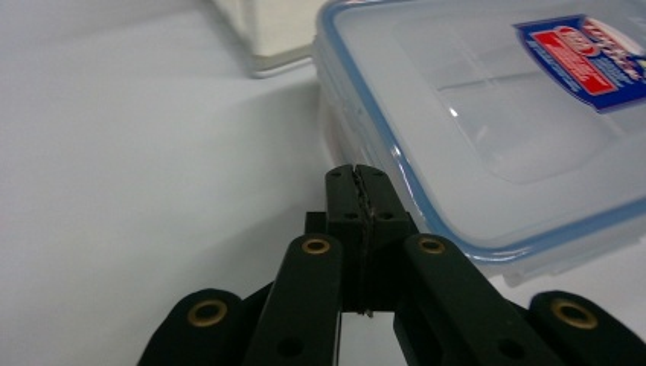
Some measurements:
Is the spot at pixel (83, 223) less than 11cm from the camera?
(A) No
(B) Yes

A

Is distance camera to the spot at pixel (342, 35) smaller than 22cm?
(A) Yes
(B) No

A

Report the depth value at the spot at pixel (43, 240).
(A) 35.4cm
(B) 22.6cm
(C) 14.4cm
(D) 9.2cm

C

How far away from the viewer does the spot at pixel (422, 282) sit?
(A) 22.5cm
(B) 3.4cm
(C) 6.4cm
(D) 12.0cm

C

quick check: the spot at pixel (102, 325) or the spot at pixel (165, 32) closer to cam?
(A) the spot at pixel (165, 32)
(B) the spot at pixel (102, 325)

B

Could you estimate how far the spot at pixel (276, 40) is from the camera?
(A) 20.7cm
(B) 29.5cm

A

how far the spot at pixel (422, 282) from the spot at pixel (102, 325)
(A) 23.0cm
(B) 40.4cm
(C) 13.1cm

C

